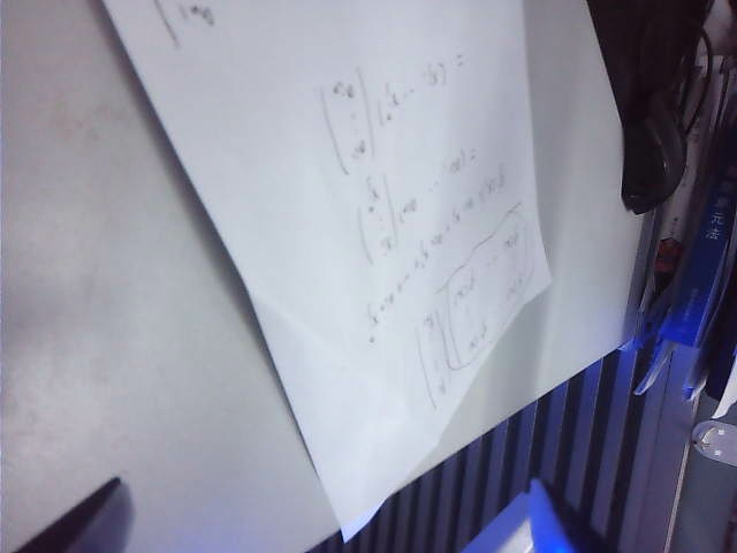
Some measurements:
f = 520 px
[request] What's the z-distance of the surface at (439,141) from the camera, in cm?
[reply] It's about 22.7cm away.
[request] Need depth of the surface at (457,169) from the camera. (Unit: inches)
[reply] 9.6in from the camera.
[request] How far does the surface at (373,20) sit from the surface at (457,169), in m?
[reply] That's roughly 0.083m.
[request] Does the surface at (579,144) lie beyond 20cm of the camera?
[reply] yes
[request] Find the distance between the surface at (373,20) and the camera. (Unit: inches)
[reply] Close to 7.2in.
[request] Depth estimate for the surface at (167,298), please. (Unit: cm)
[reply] Roughly 13.7cm from the viewpoint.
